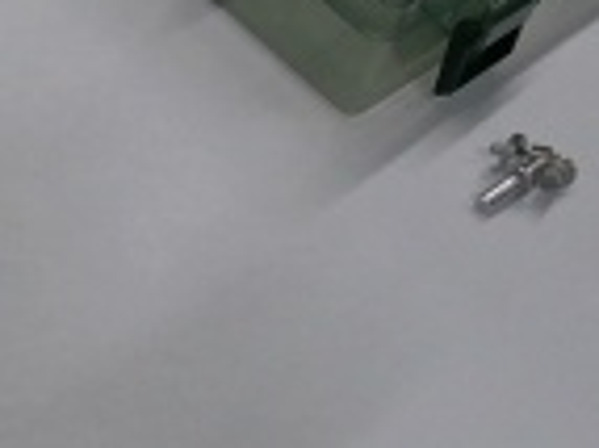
Give the depth of the screws @ (521, 169) relative to the camera. Measure in inches. -> I'd estimate 9.1 in.
The spot at (136, 144) closer than 20 in to the lens? Reply YES or NO. -> YES
what is distance of the spot at (228, 90) to the camera
Measure in inches. -> Estimated at 9.3 in.
What's the distance to the spot at (353, 244) from the camera position (inches)? -> It's about 8.5 in away.
Work out how far the spot at (446, 228) is from the camera's viewpoint. Measure in inches. -> It's roughly 8.9 in from the lens.
Where along the depth axis is the spot at (249, 349), counting from the camera (inches)? -> Looks like 7.7 in.
What depth does the camera see the spot at (249, 203) at (inches)? -> Estimated at 8.6 in.
